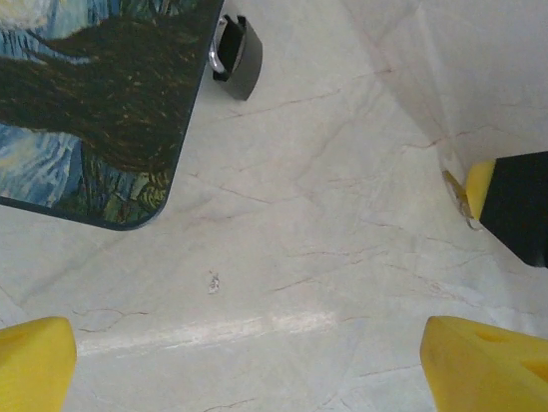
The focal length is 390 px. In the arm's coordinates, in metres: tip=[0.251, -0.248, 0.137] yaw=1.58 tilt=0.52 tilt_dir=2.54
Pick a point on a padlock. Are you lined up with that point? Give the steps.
Padlock: pixel (237, 48)
Going straight down, the gripper lands at: (176, 250)
Offset right in the picture ≈ 0.024 m
Offset up in the picture ≈ 0.096 m
Picture right, in the arm's axes = (cos(yaw), sin(yaw)) = (cos(1.58), sin(1.58)) = (-0.009, 1.000)
Picture up, in the arm's axes = (-sin(yaw), cos(yaw)) = (-1.000, -0.009)
Move = offset right × picture right + offset up × picture up = 0.024 × (-0.009, 1.000) + 0.096 × (-1.000, -0.009) = (-0.096, 0.023) m
Target = tip + move = (0.251, -0.248) + (-0.096, 0.023) = (0.155, -0.225) m
Distance to move = √((-0.096)² + 0.023²) = 0.099 m
Lined up (within 0.02 m)? 0.099 ≥ 0.02, so no
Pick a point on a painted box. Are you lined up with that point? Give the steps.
Painted box: pixel (61, 78)
Going straight down, the gripper lands at: (176, 250)
Offset right in the picture ≈ -0.044 m
Offset up in the picture ≈ 0.067 m
Picture right, in the arm's axes = (cos(yaw), sin(yaw)) = (cos(1.58), sin(1.58)) = (-0.009, 1.000)
Picture up, in the arm's axes = (-sin(yaw), cos(yaw)) = (-1.000, -0.009)
Move = offset right × picture right + offset up × picture up = -0.044 × (-0.009, 1.000) + 0.067 × (-1.000, -0.009) = (-0.067, -0.045) m
Target = tip + move = (0.251, -0.248) + (-0.067, -0.045) = (0.184, -0.293) m
Distance to move = √((-0.067)² + (-0.045)²) = 0.081 m
Lined up (within 0.02 m)? 0.081 ≥ 0.02, so no
